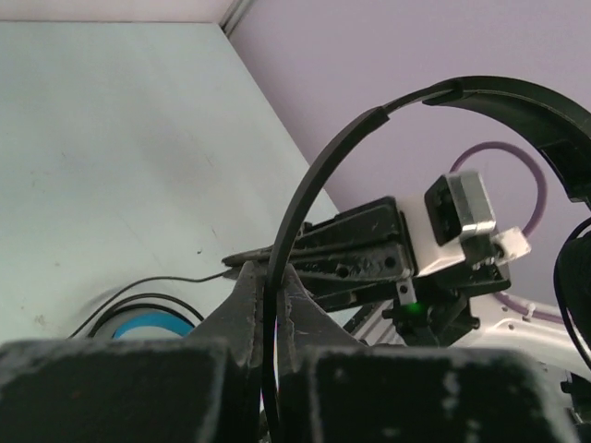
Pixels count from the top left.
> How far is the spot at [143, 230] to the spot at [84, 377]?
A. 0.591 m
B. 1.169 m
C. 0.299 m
A.
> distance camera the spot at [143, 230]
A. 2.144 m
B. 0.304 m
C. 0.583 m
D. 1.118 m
C.
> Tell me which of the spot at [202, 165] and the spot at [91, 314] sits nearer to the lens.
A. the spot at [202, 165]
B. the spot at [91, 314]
B.
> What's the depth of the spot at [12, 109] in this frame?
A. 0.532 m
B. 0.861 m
A.
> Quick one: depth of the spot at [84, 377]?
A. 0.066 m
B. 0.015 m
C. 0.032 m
C.
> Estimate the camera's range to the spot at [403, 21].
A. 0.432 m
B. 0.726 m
B.
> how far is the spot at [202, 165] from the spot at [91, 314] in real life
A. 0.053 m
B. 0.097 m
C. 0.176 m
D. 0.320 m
D.
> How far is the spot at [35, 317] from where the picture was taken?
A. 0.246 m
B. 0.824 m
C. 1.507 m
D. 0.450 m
D.
